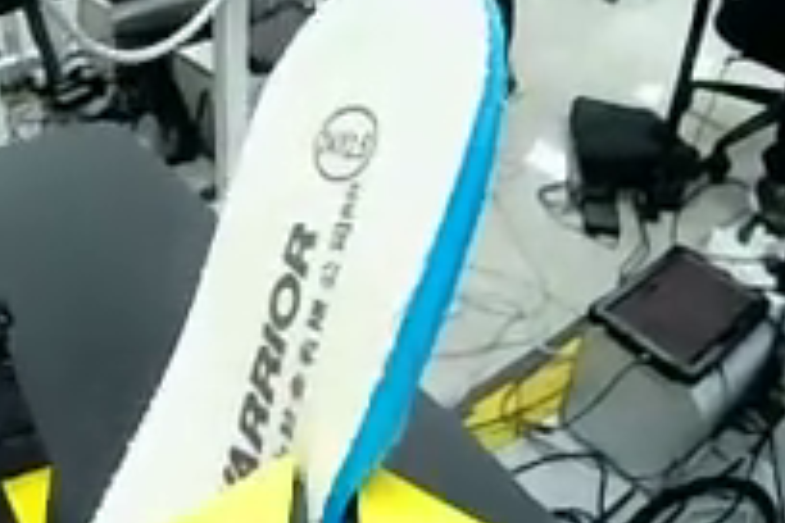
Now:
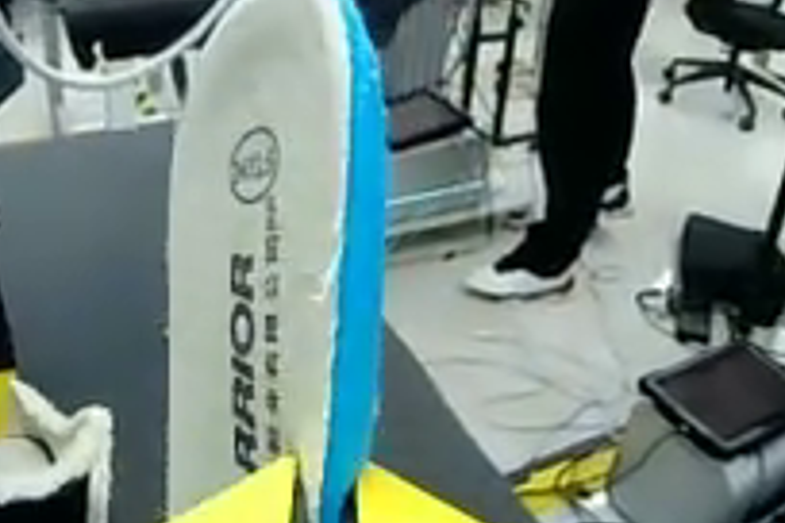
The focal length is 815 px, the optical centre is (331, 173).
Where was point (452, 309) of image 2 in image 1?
hidden
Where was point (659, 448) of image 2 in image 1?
[622, 378]
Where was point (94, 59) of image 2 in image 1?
out of view
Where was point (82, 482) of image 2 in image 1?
out of view
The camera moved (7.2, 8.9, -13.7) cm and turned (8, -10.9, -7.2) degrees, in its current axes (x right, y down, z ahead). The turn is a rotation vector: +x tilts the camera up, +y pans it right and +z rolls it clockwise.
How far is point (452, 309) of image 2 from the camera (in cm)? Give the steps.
Match in image 1: hidden, so can't triangulate
Estimated depth ≈ 194.1 cm
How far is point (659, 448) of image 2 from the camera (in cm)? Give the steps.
Match in image 1: (622, 378)
Lens distortion: too large to triangulate
Estimated depth ≈ 106.4 cm
